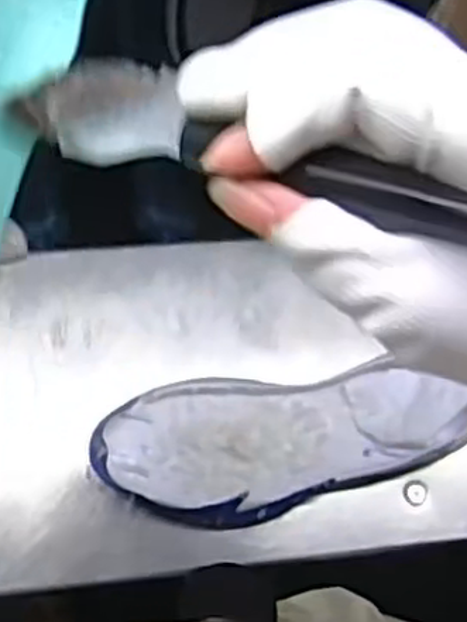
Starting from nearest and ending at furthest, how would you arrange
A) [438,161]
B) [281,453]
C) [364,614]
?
[438,161], [364,614], [281,453]

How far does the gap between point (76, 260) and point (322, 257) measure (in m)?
0.432

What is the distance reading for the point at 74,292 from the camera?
2.175 feet

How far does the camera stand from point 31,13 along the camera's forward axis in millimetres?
292

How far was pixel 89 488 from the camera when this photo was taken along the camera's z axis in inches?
25.03

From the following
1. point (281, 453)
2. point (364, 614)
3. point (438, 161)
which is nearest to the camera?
point (438, 161)

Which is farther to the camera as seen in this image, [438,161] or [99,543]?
[99,543]

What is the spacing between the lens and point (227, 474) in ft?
2.031

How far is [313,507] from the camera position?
0.653 meters

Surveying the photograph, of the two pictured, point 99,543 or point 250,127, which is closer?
point 250,127

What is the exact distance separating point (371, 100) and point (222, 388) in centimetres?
40.4

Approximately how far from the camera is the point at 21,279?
654 mm

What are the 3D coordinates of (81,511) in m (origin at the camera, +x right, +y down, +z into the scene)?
(-0.105, 0.137, 0.633)

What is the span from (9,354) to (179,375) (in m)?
0.116

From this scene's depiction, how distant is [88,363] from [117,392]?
2.9 centimetres

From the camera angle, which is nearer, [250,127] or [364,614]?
[250,127]

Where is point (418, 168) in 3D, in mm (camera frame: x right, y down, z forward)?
(48, -36, 252)

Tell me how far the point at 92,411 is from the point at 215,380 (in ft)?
0.288

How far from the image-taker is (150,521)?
63.7 centimetres

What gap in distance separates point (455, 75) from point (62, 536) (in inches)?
18.35

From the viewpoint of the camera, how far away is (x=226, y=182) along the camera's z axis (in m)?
0.265

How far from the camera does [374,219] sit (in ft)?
0.842

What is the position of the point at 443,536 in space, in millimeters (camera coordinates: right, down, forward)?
(143, 153, 618)
